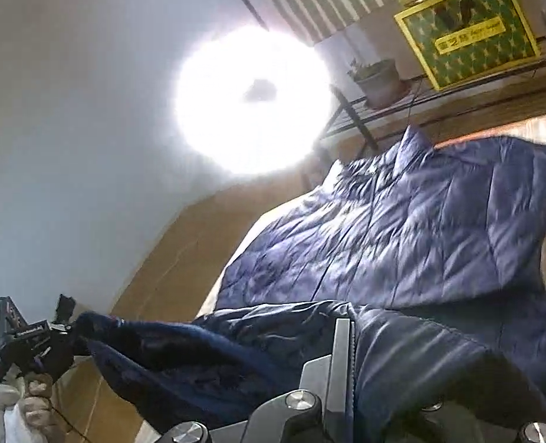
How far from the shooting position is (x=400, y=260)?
39.2 centimetres

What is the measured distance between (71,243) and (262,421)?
2.836m

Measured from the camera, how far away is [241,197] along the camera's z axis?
2.260 meters

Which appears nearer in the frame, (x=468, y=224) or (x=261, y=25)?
(x=468, y=224)

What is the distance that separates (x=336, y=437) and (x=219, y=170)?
267.8 cm

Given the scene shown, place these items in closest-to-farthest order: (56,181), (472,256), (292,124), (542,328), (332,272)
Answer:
(542,328)
(472,256)
(332,272)
(292,124)
(56,181)

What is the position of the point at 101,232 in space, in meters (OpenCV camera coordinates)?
(-1.347, 0.072, 2.623)

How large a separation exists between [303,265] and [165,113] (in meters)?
2.233

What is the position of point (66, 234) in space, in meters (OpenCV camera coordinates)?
(-1.563, 0.082, 2.435)

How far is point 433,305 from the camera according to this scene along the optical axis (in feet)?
0.999

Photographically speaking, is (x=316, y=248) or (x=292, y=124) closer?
(x=316, y=248)

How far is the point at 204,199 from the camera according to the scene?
2.883 m

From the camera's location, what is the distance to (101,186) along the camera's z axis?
2.636m

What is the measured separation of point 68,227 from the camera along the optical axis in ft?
8.023

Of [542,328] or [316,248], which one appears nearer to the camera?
[542,328]

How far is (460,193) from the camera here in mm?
402

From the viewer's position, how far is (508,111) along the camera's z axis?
1.037m

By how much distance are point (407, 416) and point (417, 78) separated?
1.269 metres

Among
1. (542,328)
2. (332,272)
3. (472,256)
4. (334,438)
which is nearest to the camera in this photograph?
(334,438)

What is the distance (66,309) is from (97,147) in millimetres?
1213

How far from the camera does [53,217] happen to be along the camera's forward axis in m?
2.367

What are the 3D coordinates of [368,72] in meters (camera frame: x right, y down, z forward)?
(0.312, -0.525, 1.170)

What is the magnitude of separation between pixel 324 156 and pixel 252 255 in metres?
0.790
